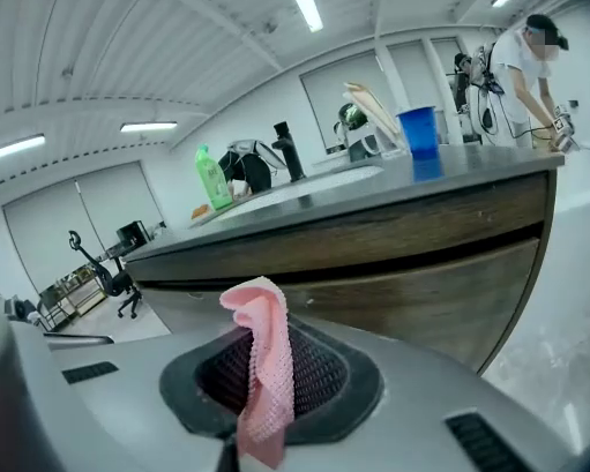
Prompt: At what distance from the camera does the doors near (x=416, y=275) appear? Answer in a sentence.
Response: The doors near (x=416, y=275) sit about 16.5 centimeters away.

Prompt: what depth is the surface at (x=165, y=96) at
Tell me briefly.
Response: Estimated at 206.0 centimeters.

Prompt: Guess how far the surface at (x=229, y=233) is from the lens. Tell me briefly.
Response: Around 19.3 centimeters.

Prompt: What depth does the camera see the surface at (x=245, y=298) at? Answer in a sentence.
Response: The depth is 10.0 centimeters.

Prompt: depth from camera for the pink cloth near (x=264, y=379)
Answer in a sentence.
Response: It's 8.2 centimeters away.

